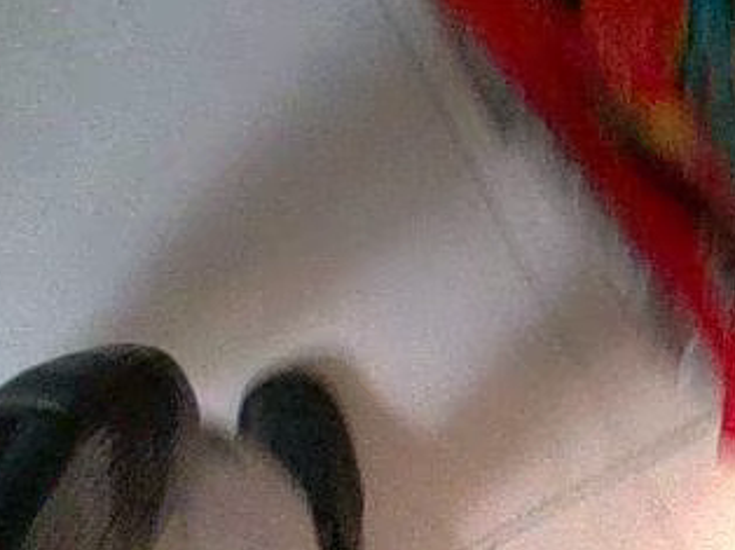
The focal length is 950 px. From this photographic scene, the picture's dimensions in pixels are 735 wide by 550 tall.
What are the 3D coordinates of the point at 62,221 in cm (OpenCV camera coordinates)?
(-19.9, -3.5, 64.4)

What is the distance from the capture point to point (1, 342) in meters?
0.652

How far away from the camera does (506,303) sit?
0.632 metres

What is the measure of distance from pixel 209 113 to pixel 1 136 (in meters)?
0.136

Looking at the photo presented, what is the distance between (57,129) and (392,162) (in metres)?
0.218

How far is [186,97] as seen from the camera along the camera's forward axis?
0.631 metres

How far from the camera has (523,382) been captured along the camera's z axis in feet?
2.093

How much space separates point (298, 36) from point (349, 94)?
0.160ft

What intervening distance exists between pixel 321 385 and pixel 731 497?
29.5 centimetres

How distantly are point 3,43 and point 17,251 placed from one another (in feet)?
0.439

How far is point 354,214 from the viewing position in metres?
0.634

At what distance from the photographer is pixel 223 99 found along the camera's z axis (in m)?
0.630

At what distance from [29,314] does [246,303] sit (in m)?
0.144

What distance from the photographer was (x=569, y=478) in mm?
644

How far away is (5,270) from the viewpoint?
64.8 cm

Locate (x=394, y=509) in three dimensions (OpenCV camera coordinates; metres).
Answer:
(0.019, 0.163, 0.653)

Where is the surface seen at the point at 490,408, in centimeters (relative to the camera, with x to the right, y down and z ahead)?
(8.5, 9.1, 64.2)

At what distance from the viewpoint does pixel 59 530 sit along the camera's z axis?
0.072 m
